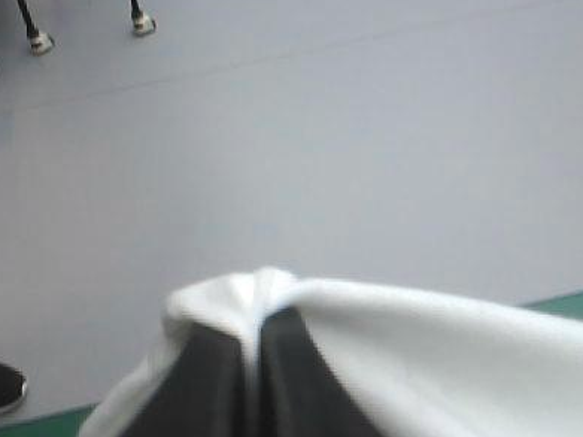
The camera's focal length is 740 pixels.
Looking at pixel 394,106 and pixel 459,234, the camera sits closer to pixel 459,234.
Pixel 187,111 sits 7.0 feet from the camera.
The estimated depth of pixel 100,91 from the camera is 7.3 feet.
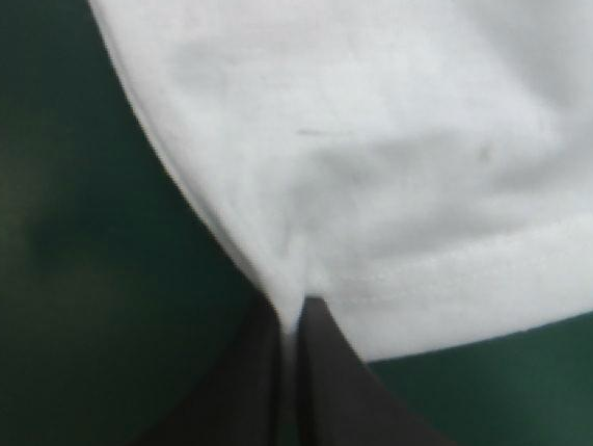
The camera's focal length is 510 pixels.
Pixel 86,204 sits 0.4 feet from the camera.
The estimated depth of pixel 126,379 from the camera is 0.4 feet.
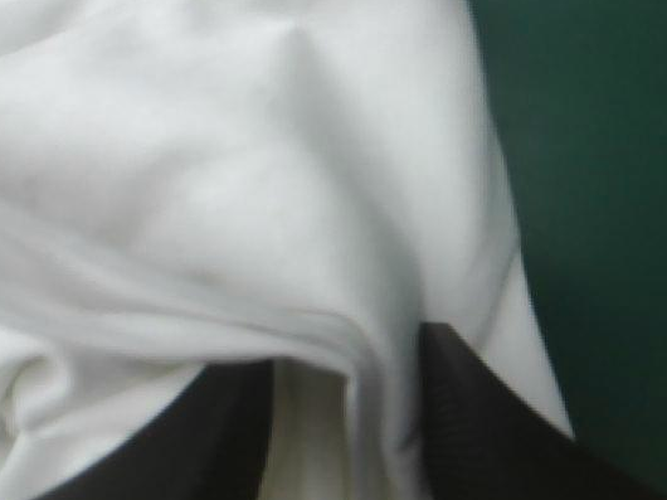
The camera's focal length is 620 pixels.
Pixel 665,403 sits 0.6 feet from the camera.
The estimated depth of pixel 280,204 from the camera is 0.4 feet.
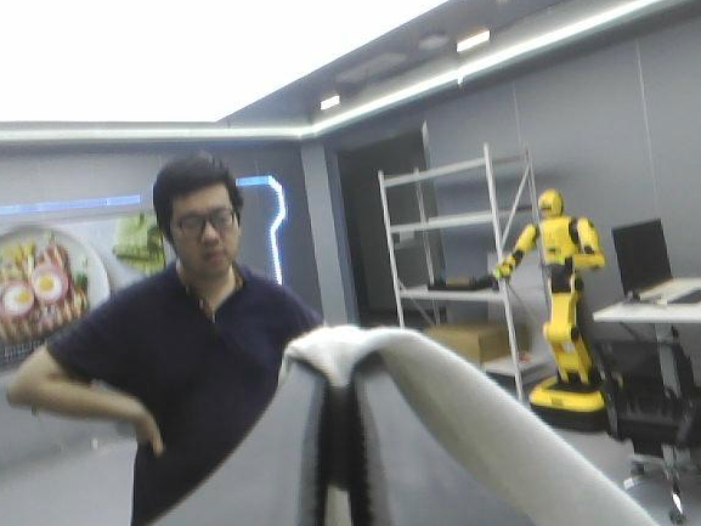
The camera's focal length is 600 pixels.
Pixel 210,450 sits 4.2 feet from the camera.
The estimated depth of pixel 676,259 from the camera is 11.5 feet.
